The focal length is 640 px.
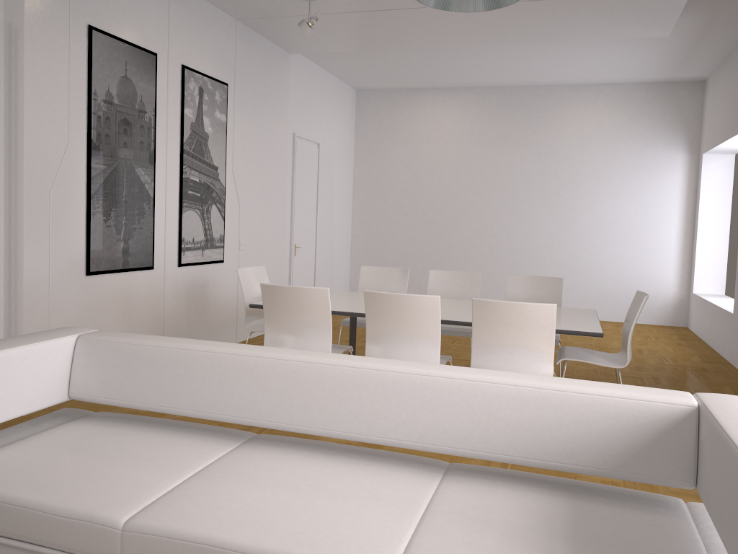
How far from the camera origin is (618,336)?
8.19m

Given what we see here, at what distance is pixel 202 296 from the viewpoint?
242 inches

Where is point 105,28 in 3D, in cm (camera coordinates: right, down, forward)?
(-193, -172, 468)

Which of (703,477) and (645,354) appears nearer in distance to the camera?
(703,477)

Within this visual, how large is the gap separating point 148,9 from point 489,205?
20.3 ft

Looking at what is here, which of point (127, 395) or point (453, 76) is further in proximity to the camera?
point (453, 76)

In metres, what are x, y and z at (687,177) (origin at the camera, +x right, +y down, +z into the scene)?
(4.55, -1.22, 9.13)

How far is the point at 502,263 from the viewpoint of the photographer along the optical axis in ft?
32.7

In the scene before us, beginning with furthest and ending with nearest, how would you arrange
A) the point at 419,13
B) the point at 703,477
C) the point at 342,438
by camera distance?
the point at 419,13, the point at 342,438, the point at 703,477

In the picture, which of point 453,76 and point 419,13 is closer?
point 419,13

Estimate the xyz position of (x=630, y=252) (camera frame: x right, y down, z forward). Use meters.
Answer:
(3.85, -0.17, 9.41)

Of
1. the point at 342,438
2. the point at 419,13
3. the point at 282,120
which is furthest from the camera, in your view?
the point at 282,120

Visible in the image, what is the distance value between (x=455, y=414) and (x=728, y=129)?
693cm

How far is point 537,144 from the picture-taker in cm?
973

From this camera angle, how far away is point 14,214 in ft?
13.4

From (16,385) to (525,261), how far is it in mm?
8437

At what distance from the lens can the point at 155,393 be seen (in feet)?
7.88

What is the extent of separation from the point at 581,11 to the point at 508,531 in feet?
17.4

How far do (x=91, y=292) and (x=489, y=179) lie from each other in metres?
6.74

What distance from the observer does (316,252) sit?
30.1 ft

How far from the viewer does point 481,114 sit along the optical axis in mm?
9952

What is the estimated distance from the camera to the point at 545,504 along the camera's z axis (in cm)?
190

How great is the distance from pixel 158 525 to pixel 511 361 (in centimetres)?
244
